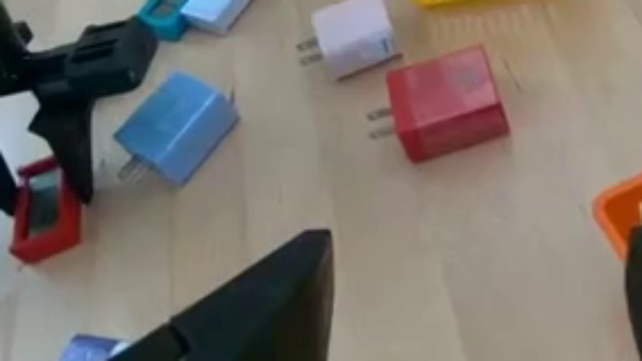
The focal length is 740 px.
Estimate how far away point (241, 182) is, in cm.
41.2
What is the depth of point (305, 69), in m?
0.450
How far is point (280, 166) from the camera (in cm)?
41.1
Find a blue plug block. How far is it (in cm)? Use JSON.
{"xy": [178, 128], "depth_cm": 41.3}
